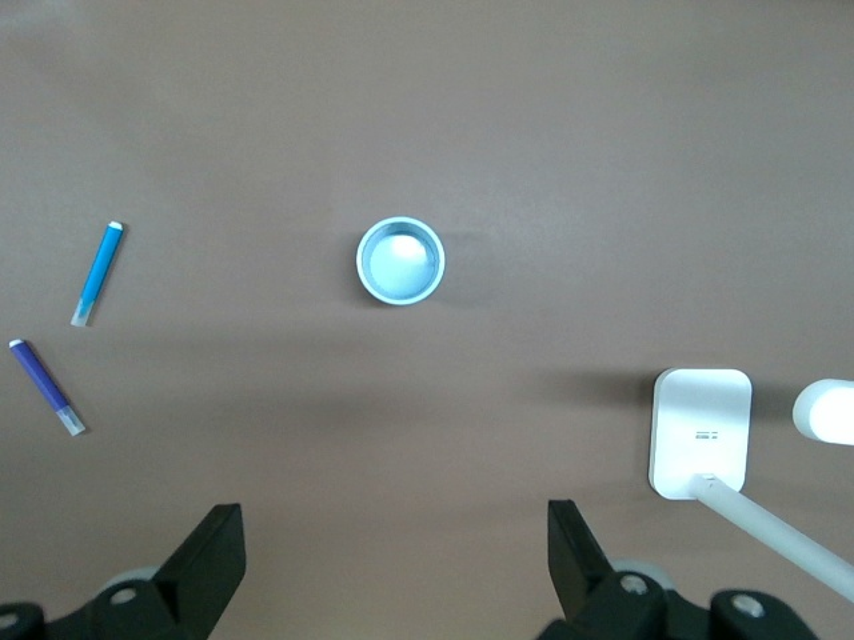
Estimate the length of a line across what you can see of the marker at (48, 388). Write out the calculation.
Physical size ≈ 13.2 cm
Opposite edges: (14, 340), (80, 433)
Size in pixels = √((80 − 14)² + (433 − 340)²) = 114 px
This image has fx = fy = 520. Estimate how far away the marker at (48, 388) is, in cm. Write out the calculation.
Depth = focal length × physical size / size in pixels = 520 × 13.2 / 114 = 60.2 cm
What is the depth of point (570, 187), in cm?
62.5
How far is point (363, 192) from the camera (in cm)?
61.5
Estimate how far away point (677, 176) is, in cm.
62.8
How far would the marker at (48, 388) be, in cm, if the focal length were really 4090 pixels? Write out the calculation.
Depth = focal length × physical size / size in pixels = 4090 × 13.2 / 114 = 473.6 cm
